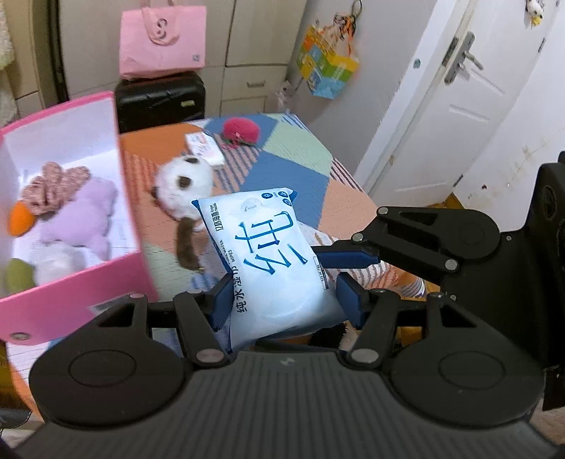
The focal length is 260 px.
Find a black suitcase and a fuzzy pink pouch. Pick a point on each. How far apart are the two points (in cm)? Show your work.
Black suitcase: pixel (161, 101), depth ≈ 77.6 cm
Fuzzy pink pouch: pixel (240, 131), depth ≈ 41.5 cm
Gap in the image plane ≈ 44.1 cm
Depth gap = 77.6 − 41.5 = 36.1 cm
Straight-line distance = √(gap in the image plane² + depth gap²) = √(44.1² + 36.1²) = 57.0 cm
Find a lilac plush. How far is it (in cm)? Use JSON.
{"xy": [79, 215], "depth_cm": 23.9}
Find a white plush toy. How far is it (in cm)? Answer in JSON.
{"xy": [185, 185], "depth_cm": 28.1}
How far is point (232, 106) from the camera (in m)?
1.23
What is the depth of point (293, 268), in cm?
15.5
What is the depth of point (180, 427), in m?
0.04
